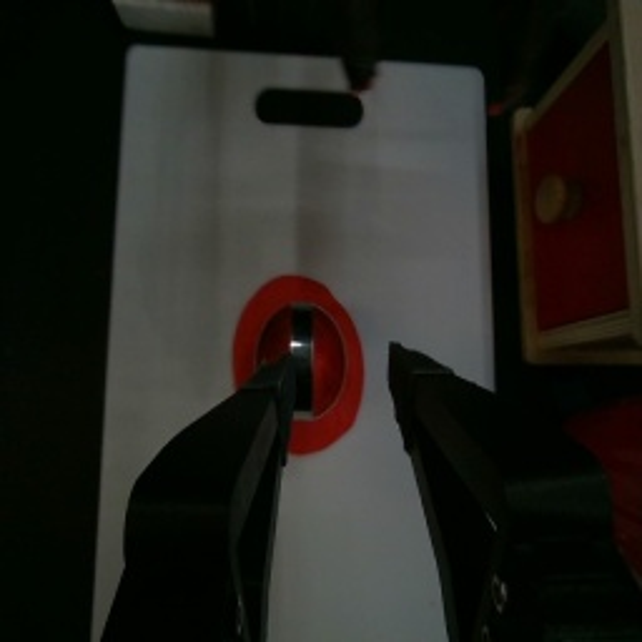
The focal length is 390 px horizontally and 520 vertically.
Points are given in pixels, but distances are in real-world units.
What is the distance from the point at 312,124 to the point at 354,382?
0.147 metres

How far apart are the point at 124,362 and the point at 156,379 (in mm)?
24

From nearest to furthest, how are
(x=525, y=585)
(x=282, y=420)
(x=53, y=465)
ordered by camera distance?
(x=525, y=585) < (x=282, y=420) < (x=53, y=465)

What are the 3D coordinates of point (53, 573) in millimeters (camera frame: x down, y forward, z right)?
(122, 252, -173)

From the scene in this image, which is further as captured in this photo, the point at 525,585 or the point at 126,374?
the point at 126,374

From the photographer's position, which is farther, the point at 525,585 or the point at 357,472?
the point at 357,472

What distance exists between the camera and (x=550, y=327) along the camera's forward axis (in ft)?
0.822

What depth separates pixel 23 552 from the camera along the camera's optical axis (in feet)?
0.827

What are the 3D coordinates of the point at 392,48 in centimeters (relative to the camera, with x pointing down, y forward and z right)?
(-16.0, 30.5, 5.6)

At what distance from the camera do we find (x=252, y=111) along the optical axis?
292 millimetres

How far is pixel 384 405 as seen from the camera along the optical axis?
27.5 cm

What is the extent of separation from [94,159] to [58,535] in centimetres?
19.5

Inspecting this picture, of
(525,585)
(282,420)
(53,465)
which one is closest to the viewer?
(525,585)

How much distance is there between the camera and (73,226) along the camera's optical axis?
0.275m

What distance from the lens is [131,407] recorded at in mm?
265

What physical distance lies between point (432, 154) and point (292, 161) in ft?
0.351

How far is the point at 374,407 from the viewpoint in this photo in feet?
0.899

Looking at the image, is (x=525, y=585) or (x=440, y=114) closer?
(x=525, y=585)

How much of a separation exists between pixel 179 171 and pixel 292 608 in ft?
0.788

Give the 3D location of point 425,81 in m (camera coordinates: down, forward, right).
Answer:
(-0.140, 0.304, 0.081)

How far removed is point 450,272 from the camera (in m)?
0.288

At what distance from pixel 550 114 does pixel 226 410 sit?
11.24 inches

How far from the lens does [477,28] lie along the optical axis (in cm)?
31.2
